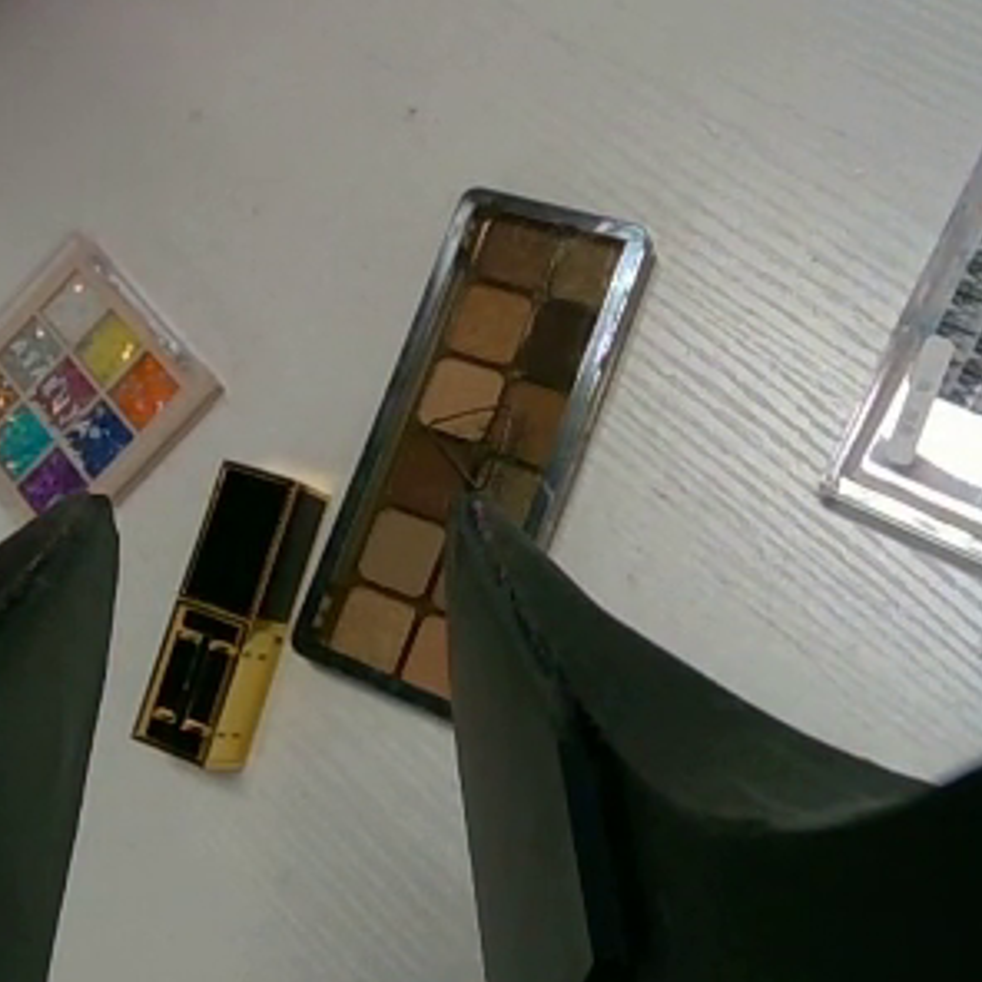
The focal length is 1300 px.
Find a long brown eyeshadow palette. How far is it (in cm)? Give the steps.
Position in the image: (535, 293)
Opposite edges: (382, 683), (566, 210)
Apparent span = √((566 − 382)² + (683 − 210)²) = 508 px
Physical span ≈ 12.9 cm
Distance from the camera = focal length × physical span / apparent span = 1300 × 12.9 / 508 = 33.0 cm
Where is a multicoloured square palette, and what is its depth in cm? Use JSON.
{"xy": [77, 386], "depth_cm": 38.2}
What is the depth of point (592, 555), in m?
0.315
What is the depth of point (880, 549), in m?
0.291
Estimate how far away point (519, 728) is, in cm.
9.4
